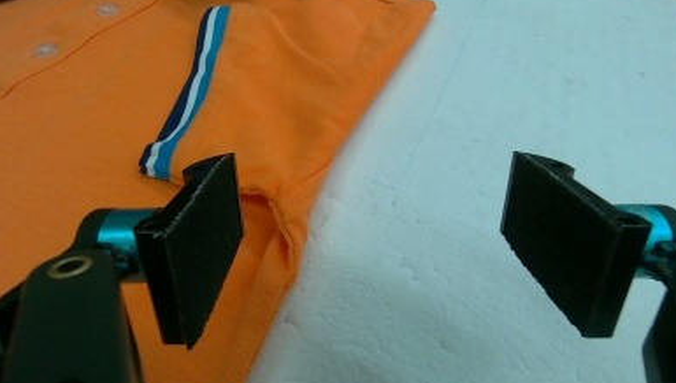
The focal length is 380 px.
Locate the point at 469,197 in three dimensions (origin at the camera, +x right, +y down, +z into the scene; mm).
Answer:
(57, 3, 165)

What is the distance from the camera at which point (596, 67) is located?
221 mm

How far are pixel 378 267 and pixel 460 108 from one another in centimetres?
10.4

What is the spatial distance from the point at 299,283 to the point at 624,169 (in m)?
0.157

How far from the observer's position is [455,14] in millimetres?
258

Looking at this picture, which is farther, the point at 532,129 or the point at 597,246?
the point at 532,129

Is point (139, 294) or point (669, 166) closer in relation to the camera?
point (139, 294)

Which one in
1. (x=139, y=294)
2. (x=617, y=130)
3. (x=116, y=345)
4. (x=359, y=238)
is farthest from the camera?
(x=617, y=130)

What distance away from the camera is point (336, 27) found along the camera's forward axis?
0.227 meters

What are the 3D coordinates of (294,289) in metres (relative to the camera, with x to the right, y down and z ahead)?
(-0.016, 0.036, 0.140)

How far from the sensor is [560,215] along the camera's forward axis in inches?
3.38

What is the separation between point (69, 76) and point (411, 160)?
0.632 feet

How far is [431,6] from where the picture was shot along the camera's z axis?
0.807 feet

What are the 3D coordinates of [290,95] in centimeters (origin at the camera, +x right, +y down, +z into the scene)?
(-2.4, -4.9, 19.7)

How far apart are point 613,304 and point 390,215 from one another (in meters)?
0.091

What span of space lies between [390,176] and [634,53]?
18.4 cm

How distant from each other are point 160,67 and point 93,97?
0.126 feet

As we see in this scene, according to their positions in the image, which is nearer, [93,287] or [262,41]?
[93,287]

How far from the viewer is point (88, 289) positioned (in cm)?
6.2

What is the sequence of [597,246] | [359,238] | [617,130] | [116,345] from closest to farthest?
[116,345] < [597,246] < [359,238] < [617,130]

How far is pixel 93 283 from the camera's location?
0.063 metres

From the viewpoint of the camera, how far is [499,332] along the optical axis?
0.424 feet

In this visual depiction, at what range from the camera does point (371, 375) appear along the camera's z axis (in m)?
0.122
